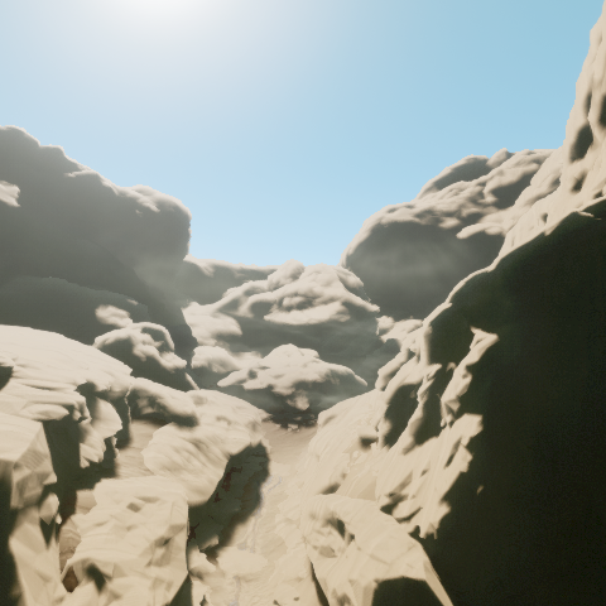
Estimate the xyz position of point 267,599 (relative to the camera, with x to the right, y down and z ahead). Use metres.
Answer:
(-1.79, 15.09, 20.21)

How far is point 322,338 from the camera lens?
260 feet

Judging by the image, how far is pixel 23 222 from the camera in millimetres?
50528

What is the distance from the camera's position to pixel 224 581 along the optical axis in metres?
21.3

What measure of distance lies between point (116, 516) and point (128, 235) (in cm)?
5121

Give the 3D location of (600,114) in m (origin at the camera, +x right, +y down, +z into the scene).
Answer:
(17.96, -11.34, 23.89)

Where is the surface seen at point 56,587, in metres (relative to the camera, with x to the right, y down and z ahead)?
(-8.59, 9.97, 14.24)

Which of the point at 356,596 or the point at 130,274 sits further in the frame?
the point at 130,274

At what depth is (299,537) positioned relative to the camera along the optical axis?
2441cm

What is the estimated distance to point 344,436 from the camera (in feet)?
95.2

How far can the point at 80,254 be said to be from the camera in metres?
56.2

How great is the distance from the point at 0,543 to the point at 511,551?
17375 mm

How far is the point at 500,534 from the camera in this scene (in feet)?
46.0

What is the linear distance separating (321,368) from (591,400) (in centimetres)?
4124

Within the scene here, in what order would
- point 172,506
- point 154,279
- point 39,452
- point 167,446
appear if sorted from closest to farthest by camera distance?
point 39,452 < point 172,506 < point 167,446 < point 154,279

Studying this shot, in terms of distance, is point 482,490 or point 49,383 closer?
point 482,490

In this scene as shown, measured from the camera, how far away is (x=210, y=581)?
20.8 m

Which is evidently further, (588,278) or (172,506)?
(172,506)

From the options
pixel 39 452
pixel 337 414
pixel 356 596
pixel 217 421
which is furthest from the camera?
pixel 337 414

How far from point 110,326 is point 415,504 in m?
37.4

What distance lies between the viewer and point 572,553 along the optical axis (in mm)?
12065

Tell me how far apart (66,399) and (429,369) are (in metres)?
18.1

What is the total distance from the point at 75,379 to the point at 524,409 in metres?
22.4
